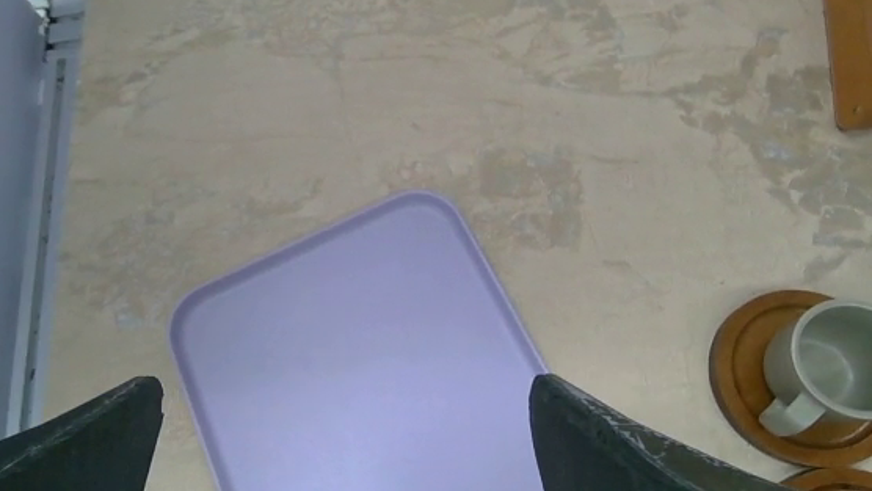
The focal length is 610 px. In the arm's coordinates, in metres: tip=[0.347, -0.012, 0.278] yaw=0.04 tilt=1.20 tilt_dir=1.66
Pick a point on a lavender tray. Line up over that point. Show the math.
Lavender tray: at (361, 366)
Where the gripper would land: (405, 467)
Error right in the image ~ -0.028 m
Error up in the image ~ 0.065 m
Image right, in the arm's axes = (cos(yaw), sin(yaw)) = (cos(0.04), sin(0.04)) = (0.999, 0.040)
Image up, in the arm's axes = (-sin(yaw), cos(yaw)) = (-0.040, 0.999)
Move = error right * image right + error up * image up = -0.028 * (0.999, 0.040) + 0.065 * (-0.040, 0.999) = (-0.031, 0.064) m
Goal = tip + move = (0.347, -0.012) + (-0.031, 0.064) = (0.316, 0.052) m
Length of the move = sqrt((-0.031)**2 + 0.064**2) = 0.071 m
Lined up before the move (within 0.02 m)? 0.071 >= 0.02, so no
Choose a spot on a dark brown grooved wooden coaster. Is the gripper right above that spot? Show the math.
Dark brown grooved wooden coaster: at (832, 444)
Where the gripper would land: (405, 467)
Error right in the image ~ 0.256 m
Error up in the image ~ 0.010 m
Image right, in the arm's axes = (cos(yaw), sin(yaw)) = (cos(0.04), sin(0.04)) = (0.999, 0.040)
Image up, in the arm's axes = (-sin(yaw), cos(yaw)) = (-0.040, 0.999)
Move = error right * image right + error up * image up = 0.256 * (0.999, 0.040) + 0.010 * (-0.040, 0.999) = (0.255, 0.020) m
Goal = tip + move = (0.347, -0.012) + (0.255, 0.020) = (0.602, 0.008) m
Length of the move = sqrt(0.255**2 + 0.020**2) = 0.256 m
Lined up (within 0.02 m)? 0.256 >= 0.02, so no
